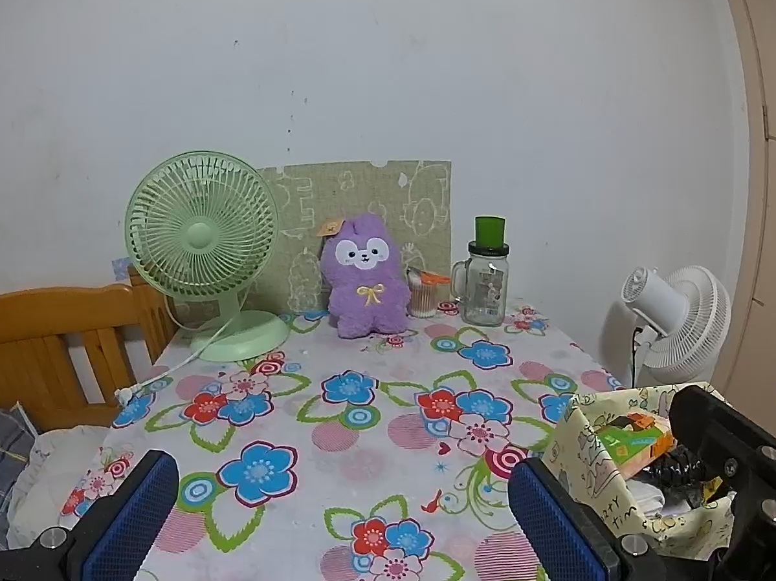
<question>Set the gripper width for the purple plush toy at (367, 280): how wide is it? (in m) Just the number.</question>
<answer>0.131</answer>
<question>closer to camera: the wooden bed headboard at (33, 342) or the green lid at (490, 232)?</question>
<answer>green lid</answer>
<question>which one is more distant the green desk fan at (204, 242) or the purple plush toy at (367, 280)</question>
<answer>purple plush toy</answer>
